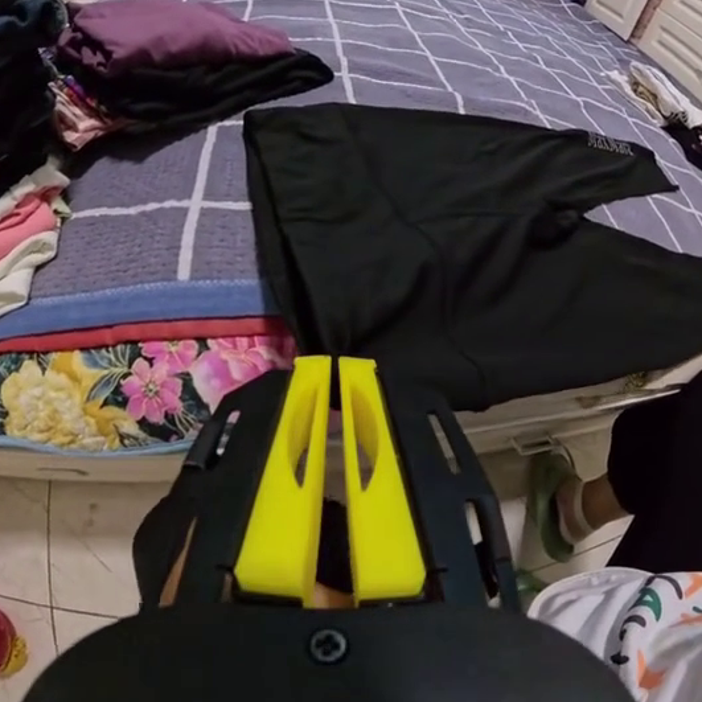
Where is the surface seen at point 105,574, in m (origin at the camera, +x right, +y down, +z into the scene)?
(-0.486, 0.446, 0.557)

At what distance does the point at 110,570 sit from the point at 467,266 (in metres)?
0.809

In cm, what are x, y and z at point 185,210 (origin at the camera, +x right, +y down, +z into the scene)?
(-15.0, -12.9, 30.6)

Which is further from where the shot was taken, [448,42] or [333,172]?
[448,42]

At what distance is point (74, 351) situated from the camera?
0.798 feet

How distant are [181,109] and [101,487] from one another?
0.704m

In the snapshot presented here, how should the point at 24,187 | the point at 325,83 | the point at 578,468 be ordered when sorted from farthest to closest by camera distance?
1. the point at 578,468
2. the point at 325,83
3. the point at 24,187

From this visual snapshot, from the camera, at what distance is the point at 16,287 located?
231 millimetres

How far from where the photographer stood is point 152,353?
0.830 ft

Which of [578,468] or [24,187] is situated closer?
[24,187]

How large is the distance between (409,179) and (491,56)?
62.3 cm

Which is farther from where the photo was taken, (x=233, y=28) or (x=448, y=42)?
(x=448, y=42)

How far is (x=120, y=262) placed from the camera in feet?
0.896

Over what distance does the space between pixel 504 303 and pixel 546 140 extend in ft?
1.219

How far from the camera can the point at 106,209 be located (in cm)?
29.7

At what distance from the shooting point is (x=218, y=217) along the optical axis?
308 mm

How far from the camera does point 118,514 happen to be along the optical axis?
61.3cm

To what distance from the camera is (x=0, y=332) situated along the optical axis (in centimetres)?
22.6

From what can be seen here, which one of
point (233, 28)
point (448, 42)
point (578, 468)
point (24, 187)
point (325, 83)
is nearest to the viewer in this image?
point (24, 187)

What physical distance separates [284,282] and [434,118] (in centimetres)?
33.8

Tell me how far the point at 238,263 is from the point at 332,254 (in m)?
0.076

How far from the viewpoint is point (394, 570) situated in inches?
2.46

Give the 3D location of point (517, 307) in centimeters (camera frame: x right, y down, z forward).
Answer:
(15.1, -4.0, 31.7)
